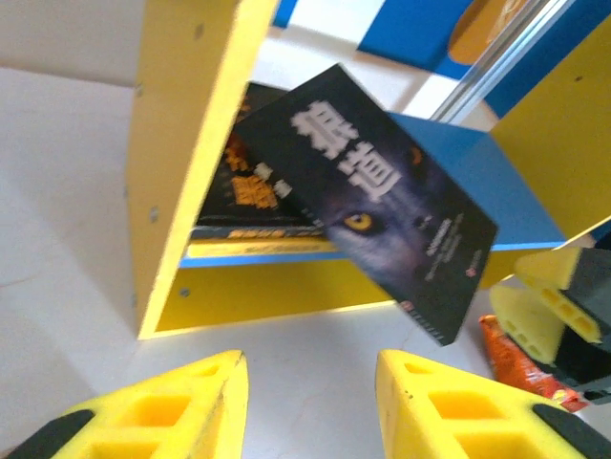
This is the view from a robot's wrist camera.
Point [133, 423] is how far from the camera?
6.5 centimeters

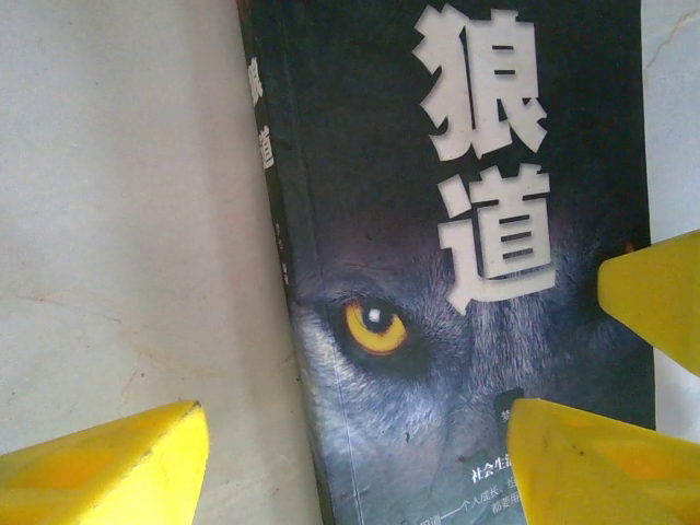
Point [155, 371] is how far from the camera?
10.9 centimeters

